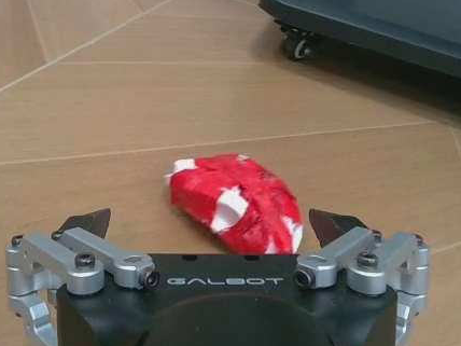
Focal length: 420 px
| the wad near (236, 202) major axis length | 89 mm. |
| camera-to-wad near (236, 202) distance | 240 mm. |
